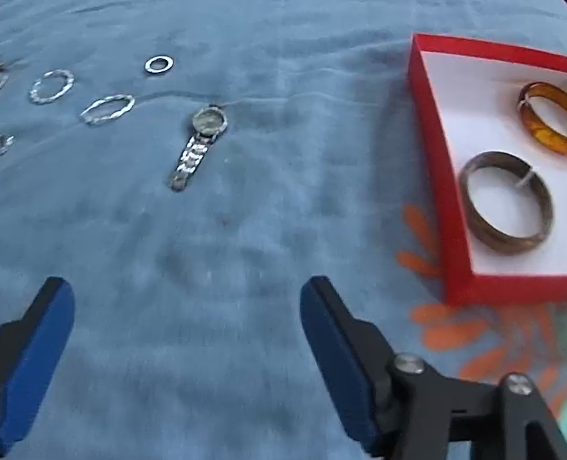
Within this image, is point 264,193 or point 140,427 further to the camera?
point 264,193

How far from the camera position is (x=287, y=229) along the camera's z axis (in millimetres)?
223

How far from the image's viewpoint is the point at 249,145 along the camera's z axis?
25.3cm

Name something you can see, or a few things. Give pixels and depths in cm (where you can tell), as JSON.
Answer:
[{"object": "brown bangle", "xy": [505, 203]}, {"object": "amber bangle", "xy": [554, 116]}, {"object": "red box", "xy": [547, 285]}, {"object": "watch", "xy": [200, 145], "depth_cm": 25.3}]

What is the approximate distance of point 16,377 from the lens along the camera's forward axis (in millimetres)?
64

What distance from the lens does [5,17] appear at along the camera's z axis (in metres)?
0.360

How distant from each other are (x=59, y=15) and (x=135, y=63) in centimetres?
16.0

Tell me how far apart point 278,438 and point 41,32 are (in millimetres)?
420

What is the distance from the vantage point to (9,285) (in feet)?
0.664

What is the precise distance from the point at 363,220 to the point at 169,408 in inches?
5.53

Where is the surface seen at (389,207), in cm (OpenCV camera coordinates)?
(6.2, -1.1, 23.4)

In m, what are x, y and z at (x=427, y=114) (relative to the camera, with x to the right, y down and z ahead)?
(0.099, -0.072, 0.254)

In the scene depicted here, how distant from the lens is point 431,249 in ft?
0.729

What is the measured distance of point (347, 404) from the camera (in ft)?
0.276

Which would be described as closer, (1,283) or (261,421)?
(261,421)

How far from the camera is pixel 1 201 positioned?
9.04 inches

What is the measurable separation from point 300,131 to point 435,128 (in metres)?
0.088
